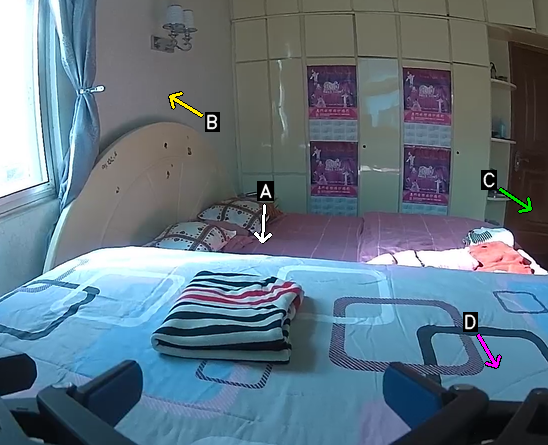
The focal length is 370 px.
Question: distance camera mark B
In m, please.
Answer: About 2.05 meters.

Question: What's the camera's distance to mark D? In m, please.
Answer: About 0.47 meters.

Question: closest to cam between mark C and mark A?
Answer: Mark A.

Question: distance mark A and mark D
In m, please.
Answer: About 1.60 meters.

